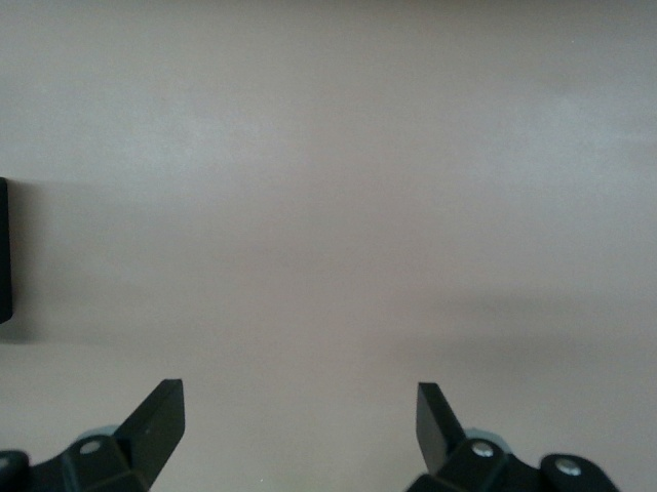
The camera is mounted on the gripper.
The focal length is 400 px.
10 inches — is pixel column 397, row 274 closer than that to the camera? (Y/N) N
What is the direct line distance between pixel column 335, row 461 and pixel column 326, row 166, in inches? Around 18.2 inches
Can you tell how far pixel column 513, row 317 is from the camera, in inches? Around 23.4 inches
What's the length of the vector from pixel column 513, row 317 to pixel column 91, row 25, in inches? Around 29.6 inches
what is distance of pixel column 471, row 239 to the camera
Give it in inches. Around 23.0 inches
